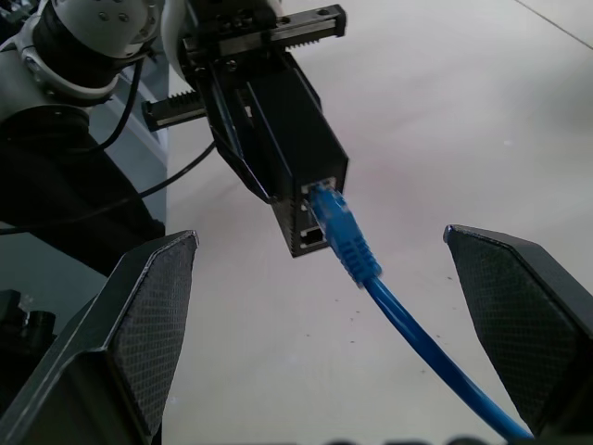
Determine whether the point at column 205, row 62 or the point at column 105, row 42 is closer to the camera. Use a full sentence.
Looking at the point at column 205, row 62 and the point at column 105, row 42, the camera sits closer to the point at column 205, row 62.

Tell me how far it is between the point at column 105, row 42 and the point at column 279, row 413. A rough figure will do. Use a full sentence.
The actual distance between the point at column 105, row 42 and the point at column 279, row 413 is close to 23 centimeters.

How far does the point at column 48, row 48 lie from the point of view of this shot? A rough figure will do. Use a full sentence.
In this image, the depth of the point at column 48, row 48 is roughly 22 centimeters.

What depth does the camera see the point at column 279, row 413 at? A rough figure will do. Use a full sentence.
The camera depth at the point at column 279, row 413 is 21 centimeters.

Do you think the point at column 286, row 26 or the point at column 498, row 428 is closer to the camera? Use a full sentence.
The point at column 286, row 26 and the point at column 498, row 428 differ in depth, and the closer of them is the point at column 498, row 428.

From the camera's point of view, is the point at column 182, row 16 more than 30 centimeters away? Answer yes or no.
No.

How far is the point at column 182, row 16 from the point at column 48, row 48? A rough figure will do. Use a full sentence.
Measured point to point, the point at column 182, row 16 and the point at column 48, row 48 are 13 centimeters apart.

